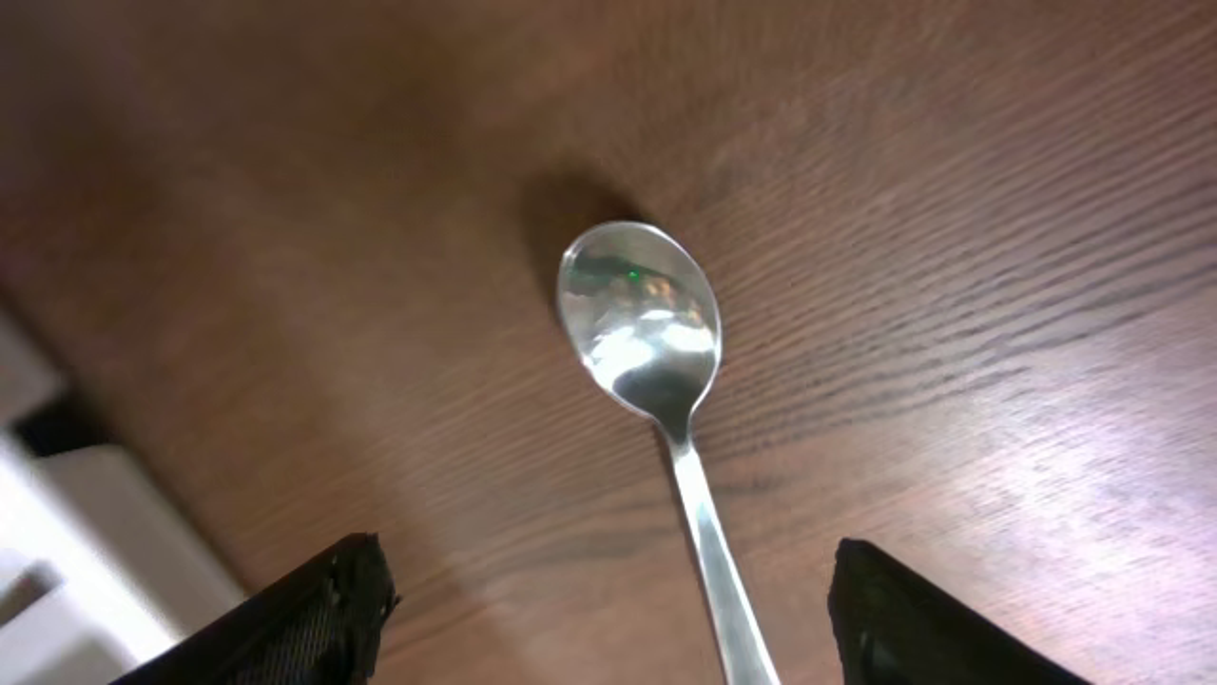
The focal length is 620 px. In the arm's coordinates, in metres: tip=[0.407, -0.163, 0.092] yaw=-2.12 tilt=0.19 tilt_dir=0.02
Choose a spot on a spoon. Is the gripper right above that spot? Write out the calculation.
Spoon: at (636, 295)
Spot straight below the gripper: (636, 379)
Offset right in the image ≈ 0.000 m
Offset up in the image ≈ 0.026 m
Image right, in the arm's axes = (cos(yaw), sin(yaw)) = (cos(-2.12), sin(-2.12)) = (-0.522, -0.853)
Image up, in the arm's axes = (-sin(yaw), cos(yaw)) = (0.853, -0.522)
Move = offset right × image right + offset up × image up = 0.000 × (-0.522, -0.853) + 0.026 × (0.853, -0.522) = (0.022, -0.014) m
Target = tip + move = (0.407, -0.163) + (0.022, -0.014) = (0.429, -0.177) m
Distance to move = √(0.022² + (-0.014)²) = 0.026 m
Lined up (within 0.02 m)? 0.026 ≥ 0.02, so no
